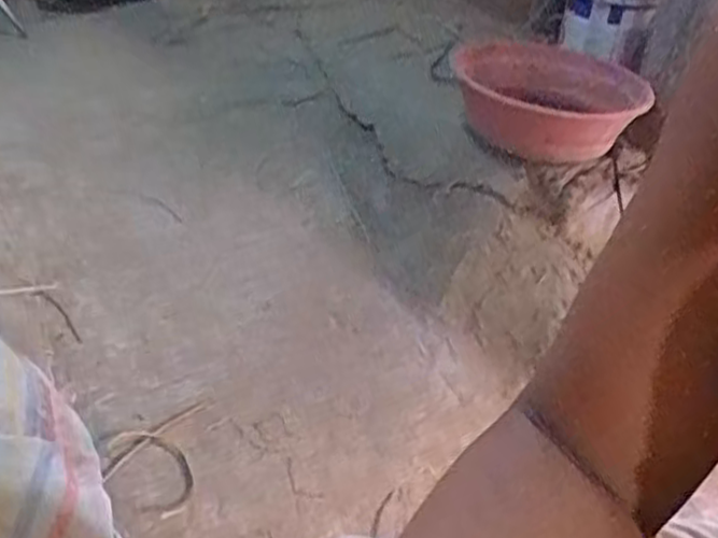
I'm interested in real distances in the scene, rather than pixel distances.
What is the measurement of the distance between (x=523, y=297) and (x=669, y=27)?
0.488m

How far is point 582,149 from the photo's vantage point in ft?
4.048

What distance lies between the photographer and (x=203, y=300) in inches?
44.92

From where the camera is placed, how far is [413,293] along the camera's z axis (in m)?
1.244

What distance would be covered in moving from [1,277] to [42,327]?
0.082m

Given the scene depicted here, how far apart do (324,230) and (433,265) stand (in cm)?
19.3

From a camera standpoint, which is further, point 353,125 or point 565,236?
point 353,125

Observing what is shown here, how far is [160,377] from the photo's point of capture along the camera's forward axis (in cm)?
105.6

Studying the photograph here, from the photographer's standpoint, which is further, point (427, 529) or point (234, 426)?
point (234, 426)

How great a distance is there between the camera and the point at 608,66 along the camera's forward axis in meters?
1.467

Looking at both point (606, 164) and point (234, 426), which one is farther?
point (606, 164)

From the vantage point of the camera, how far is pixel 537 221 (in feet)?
4.049

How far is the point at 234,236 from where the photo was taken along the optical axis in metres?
1.250

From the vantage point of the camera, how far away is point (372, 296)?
1242 mm

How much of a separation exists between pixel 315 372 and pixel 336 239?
0.877ft

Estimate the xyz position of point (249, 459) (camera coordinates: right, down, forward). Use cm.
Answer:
(-13.8, 24.0, 101.5)

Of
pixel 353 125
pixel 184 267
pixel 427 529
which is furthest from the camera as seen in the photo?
pixel 353 125

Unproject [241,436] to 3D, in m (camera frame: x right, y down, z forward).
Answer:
(-0.149, 0.213, 1.029)

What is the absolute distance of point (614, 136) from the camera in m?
1.243

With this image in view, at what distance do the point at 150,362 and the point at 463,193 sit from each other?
1.792 ft

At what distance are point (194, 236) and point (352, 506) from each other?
1.522ft

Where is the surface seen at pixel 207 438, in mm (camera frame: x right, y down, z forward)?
(-190, 213, 1014)

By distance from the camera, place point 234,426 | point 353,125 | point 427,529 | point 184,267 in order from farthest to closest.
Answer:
point 353,125 > point 184,267 > point 234,426 > point 427,529
